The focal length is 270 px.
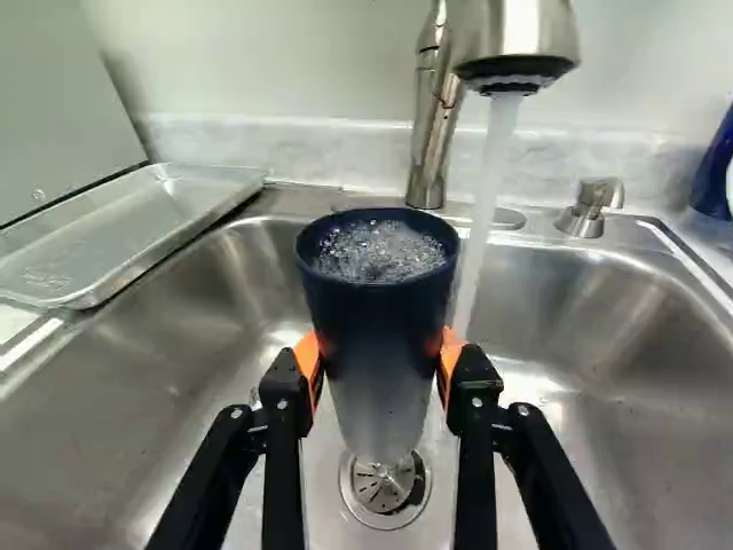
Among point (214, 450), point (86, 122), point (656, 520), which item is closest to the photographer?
point (214, 450)

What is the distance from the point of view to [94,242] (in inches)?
13.57

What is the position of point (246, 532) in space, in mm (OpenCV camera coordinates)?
(-140, 264, 289)

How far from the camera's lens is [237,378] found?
1.309 ft

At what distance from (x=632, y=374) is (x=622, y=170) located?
263mm

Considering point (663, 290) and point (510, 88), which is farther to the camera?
point (663, 290)

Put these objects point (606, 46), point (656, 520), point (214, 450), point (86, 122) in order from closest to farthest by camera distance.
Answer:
1. point (214, 450)
2. point (656, 520)
3. point (606, 46)
4. point (86, 122)

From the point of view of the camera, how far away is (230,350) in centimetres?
39.6

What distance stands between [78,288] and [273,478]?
1.019ft

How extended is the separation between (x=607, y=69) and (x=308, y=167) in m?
0.420

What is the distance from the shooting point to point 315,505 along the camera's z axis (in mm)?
309

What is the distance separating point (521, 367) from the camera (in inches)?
15.71

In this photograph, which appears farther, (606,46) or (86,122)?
(86,122)

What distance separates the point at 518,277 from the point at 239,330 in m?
0.396

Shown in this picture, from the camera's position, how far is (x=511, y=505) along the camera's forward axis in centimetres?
30.0

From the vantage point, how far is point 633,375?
1.002ft

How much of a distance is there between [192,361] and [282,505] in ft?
1.061

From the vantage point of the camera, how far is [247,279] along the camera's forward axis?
0.405 meters

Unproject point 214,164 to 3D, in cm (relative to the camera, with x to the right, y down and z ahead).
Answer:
(-28.7, -21.5, 48.2)

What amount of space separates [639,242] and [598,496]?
291 mm

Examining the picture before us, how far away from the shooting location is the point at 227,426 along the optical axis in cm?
11.4

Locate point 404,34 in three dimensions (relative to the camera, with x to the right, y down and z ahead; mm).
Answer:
(35, -321, 346)

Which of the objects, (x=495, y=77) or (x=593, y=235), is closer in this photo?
(x=495, y=77)
